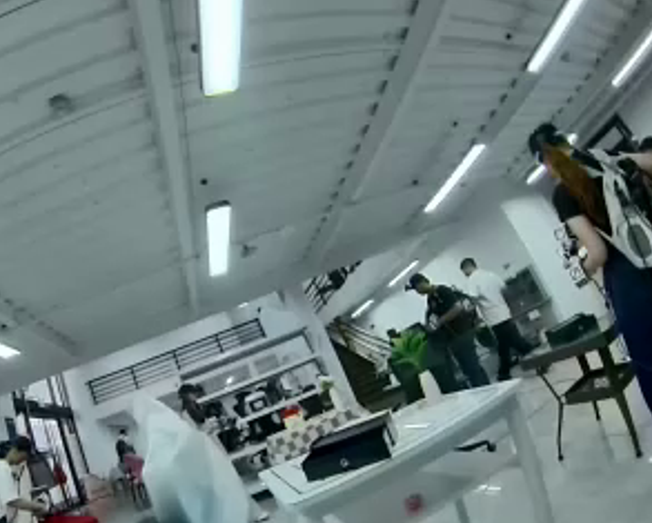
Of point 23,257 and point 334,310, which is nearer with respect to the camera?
point 23,257

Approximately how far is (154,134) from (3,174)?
1.07m

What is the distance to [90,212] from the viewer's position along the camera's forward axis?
2.28 m

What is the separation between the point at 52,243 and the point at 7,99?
1417 mm

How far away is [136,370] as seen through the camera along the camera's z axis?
463.9cm

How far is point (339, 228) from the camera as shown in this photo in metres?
4.88

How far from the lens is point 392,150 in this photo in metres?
4.07

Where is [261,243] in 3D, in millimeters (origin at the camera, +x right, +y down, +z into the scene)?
(-801, -241, 4381)

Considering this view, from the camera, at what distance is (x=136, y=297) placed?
3749 mm

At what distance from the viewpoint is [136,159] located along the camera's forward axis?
2207 millimetres

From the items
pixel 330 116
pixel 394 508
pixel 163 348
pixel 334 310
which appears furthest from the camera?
pixel 334 310

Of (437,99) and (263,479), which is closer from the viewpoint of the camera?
(263,479)

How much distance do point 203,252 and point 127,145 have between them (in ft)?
5.70

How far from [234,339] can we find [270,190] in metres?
2.85

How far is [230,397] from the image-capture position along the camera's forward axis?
3937mm

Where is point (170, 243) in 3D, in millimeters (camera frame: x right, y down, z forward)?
(-1586, -243, 3322)

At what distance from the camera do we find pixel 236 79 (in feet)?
5.74
